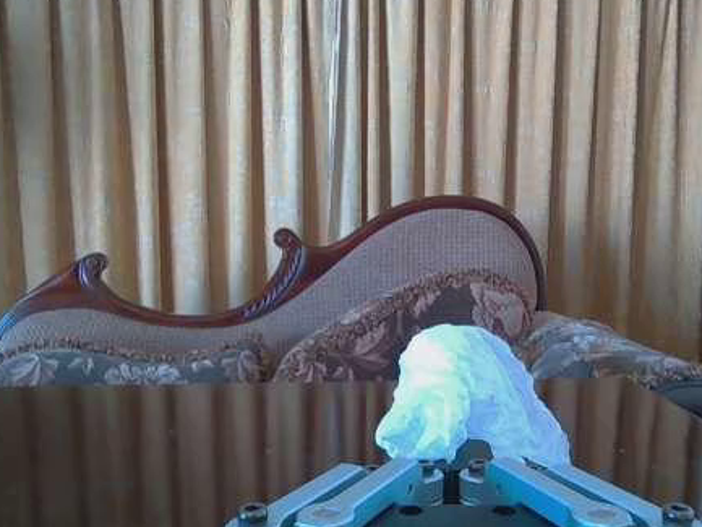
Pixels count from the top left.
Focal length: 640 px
How far is the surface at x=169, y=102 from me, looking through this camera? 8.0 feet from the camera.
How far is the surface at x=96, y=258 from me, looking through this camera? 6.5 feet from the camera.
How far is the surface at x=77, y=96 from me, looking through this camera? 8.0 feet from the camera.
